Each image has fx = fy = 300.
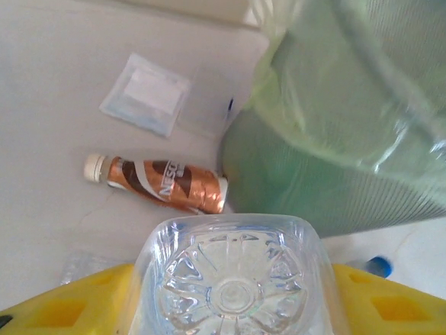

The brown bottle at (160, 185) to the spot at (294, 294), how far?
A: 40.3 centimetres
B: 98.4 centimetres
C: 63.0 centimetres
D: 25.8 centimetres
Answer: D
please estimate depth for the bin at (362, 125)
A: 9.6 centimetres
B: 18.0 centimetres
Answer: B
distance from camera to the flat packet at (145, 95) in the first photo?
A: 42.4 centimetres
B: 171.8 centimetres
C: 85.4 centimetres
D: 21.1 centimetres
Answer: A
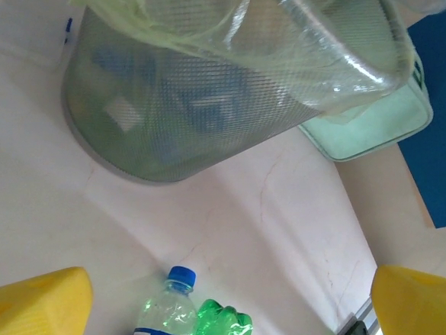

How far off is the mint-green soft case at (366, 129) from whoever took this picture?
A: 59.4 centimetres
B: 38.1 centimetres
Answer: A
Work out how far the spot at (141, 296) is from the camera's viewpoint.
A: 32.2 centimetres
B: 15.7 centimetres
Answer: A
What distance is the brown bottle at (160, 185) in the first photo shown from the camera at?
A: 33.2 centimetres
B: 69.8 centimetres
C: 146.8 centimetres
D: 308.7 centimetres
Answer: A
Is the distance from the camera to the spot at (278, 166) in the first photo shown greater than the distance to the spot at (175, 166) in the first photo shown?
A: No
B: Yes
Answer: A
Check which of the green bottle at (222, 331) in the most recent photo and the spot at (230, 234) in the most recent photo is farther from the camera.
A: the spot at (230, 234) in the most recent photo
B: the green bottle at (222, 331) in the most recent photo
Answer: A
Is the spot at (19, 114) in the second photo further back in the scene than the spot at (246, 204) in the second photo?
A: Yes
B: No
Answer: B
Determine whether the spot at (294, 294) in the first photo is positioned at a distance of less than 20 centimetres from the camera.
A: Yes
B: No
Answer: A
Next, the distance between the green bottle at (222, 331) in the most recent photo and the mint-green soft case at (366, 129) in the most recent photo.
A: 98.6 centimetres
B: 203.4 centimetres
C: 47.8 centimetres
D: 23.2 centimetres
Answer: C
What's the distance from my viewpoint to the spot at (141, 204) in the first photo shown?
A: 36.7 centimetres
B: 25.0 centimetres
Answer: A
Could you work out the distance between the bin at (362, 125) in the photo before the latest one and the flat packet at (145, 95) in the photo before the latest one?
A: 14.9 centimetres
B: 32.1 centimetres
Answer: B
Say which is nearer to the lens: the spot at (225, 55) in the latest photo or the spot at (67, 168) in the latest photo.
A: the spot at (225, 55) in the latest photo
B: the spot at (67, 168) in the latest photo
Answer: A
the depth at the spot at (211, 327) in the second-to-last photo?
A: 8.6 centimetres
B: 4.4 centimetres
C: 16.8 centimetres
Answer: A
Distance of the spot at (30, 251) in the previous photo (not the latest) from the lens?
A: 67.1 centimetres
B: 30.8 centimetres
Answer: B
